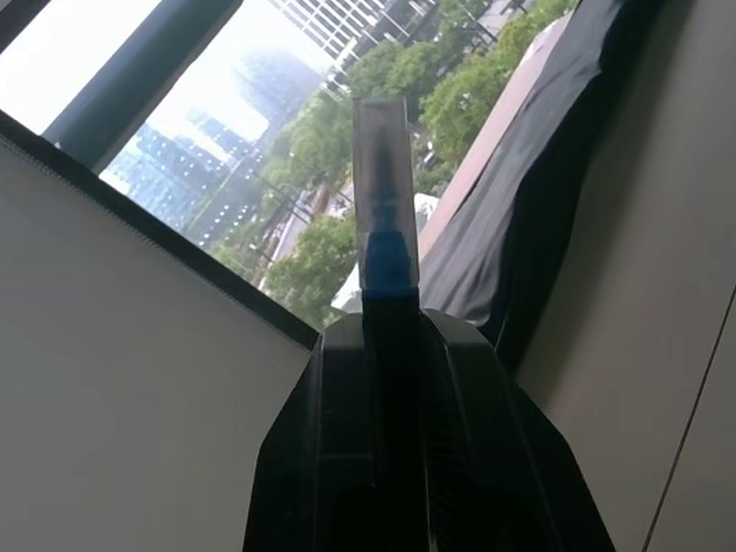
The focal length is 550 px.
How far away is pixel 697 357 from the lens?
9.96 inches

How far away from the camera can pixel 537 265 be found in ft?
1.297

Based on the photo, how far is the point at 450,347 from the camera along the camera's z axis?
7.8 centimetres

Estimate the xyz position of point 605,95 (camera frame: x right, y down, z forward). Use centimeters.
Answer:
(21.0, -16.0, 49.4)

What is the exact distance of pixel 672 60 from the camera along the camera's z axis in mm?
435

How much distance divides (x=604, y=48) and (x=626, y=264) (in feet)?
0.874

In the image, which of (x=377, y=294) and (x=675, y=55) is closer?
(x=377, y=294)

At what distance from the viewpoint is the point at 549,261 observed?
0.400m

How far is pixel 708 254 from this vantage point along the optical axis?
0.286 m

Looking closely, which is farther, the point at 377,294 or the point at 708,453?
the point at 708,453

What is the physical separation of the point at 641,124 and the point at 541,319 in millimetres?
173

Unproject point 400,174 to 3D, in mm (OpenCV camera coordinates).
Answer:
(6, -18, 96)

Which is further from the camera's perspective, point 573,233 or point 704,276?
point 573,233

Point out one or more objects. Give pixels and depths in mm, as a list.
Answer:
- pen (384, 193): 94 mm

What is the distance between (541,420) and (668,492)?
0.645ft

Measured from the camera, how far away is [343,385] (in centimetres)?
7.1

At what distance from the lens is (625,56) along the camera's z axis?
20.28 inches
